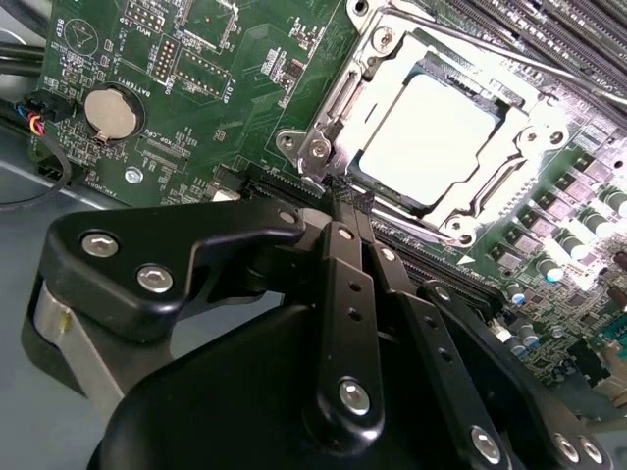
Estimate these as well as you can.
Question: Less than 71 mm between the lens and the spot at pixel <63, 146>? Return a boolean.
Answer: false

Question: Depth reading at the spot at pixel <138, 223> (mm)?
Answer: 83 mm

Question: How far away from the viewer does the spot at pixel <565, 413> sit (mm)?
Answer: 87 mm

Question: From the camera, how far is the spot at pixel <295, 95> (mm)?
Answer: 151 mm

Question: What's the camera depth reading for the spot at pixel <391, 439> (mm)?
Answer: 67 mm

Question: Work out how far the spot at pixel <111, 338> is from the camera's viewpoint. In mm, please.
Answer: 69 mm

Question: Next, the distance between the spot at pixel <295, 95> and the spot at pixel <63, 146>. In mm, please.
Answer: 102 mm

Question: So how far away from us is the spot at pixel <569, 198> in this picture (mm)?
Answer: 169 mm

